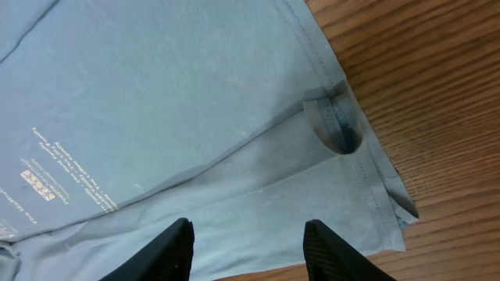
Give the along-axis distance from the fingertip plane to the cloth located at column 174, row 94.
about 11.5 cm

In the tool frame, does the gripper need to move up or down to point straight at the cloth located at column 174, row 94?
up

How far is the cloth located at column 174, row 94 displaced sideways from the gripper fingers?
left: 5.6 cm

